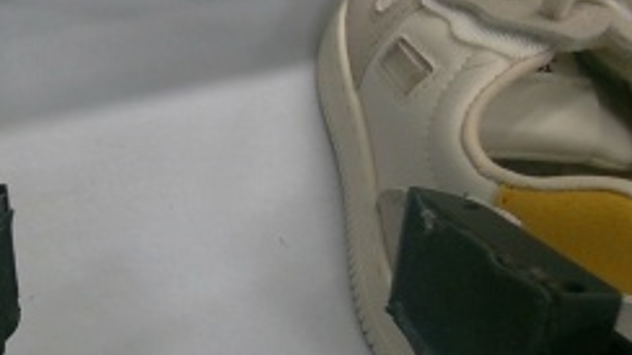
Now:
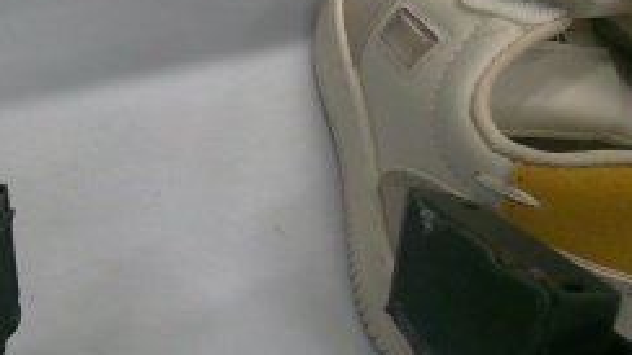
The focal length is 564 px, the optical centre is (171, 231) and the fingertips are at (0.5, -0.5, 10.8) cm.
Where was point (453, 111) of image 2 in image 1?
[445, 137]
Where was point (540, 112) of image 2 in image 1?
[526, 137]
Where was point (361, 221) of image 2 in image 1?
[361, 235]
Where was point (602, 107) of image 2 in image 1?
[583, 133]
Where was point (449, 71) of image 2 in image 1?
[442, 99]
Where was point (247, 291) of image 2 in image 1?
[253, 299]
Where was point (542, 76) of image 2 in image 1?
[529, 103]
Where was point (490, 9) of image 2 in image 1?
[480, 42]
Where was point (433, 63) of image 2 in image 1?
[428, 91]
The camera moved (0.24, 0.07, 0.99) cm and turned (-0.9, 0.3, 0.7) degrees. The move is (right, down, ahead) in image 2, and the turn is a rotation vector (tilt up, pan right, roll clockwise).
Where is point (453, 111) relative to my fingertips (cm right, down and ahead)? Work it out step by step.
Same point in image 1: (445, 137)
Lens distortion: small, but the parallax is too slight for a reliable depth
Depth by eye ≈ 11.2 cm
Right of the camera = (x − centre x) × depth / focal length = (453 − 171) × 11.2 / 564 = 5.6 cm
Down from the camera = (y − centre y) × depth / focal length = (111 − 231) × 11.2 / 564 = -2.4 cm
Offset = (right, down, depth) − fingertips = (5.6, -2.4, 11.2) − (0.5, -0.5, 10.8) = (5.1, -1.9, 0.4) cm
Is that point where the fingertips would close? no
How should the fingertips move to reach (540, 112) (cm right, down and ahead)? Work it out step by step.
Same point in image 1: (526, 137)
Lens distortion: small
Corrected for the turn = (526, 137) rotated by (0.9, -0.3, -0.7) degrees = (522, 124)
Shift in x = 522 − 540 = -18 px
Pixels from centre = 522 − 171 = 351 px
Depth = (focal length × move right − pixels from centre × move ahead) / shift = (564 × 0.24 − 351 × 0.99) / (-18) = (135.36 − 347.49) / (-18) = -212.13 / (-18) = 11.8 cm
Right of the camera = (x − centre x) × depth / focal length = (540 − 171) × 11.8 / 564 = 7.7 cm
Down from the camera = (y − centre y) × depth / focal length = (112 − 231) × 11.8 / 564 = -2.5 cm
Offset = (right, down, depth) − fingertips = (7.7, -2.5, 11.8) − (0.5, -0.5, 10.8) = (7.2, -2.0, 1.0) cm
Is that point where the fingertips would close? no
